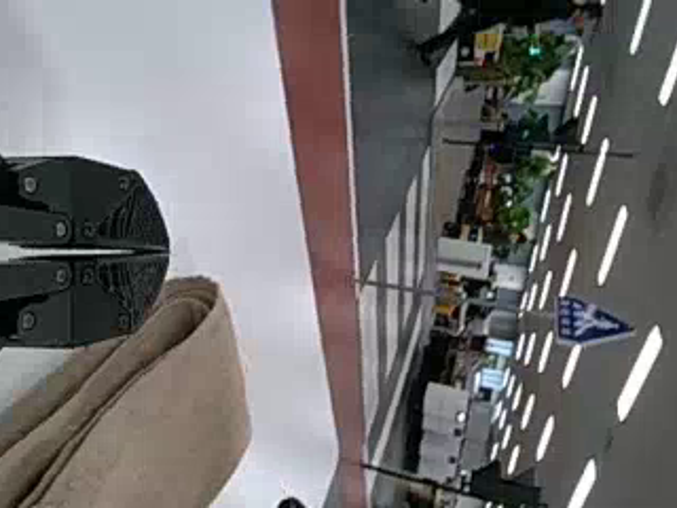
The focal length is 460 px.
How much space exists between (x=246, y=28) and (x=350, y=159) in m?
2.912

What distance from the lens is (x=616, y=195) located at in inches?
266.53

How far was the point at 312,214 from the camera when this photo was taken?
8.977 ft

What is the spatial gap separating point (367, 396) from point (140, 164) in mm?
4888

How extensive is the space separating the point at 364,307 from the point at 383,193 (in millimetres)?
1076

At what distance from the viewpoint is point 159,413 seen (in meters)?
0.299

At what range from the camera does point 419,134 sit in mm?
5518

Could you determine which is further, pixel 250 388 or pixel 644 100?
pixel 644 100

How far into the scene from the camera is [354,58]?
3.063 m

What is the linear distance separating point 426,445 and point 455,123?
5.625 m

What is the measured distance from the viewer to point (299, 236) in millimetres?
575

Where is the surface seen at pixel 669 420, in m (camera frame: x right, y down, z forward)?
(2.956, 1.486, 4.173)

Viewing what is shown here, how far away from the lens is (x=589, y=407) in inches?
236.70

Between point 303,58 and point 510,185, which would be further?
point 510,185

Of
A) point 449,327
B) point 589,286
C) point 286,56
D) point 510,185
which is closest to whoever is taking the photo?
point 286,56

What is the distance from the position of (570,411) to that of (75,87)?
7.715m

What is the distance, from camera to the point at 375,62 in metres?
3.514

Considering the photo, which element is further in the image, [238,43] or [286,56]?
[286,56]

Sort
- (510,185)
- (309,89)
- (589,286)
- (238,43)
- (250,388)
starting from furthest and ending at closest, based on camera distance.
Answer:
(510,185) → (589,286) → (309,89) → (250,388) → (238,43)

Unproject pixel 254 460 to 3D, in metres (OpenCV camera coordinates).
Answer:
(-0.101, 0.249, 0.548)

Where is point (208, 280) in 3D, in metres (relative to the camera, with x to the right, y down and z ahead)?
(-0.097, 0.020, 0.337)

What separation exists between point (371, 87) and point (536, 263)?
8.835 meters

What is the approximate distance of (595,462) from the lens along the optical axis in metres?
5.537
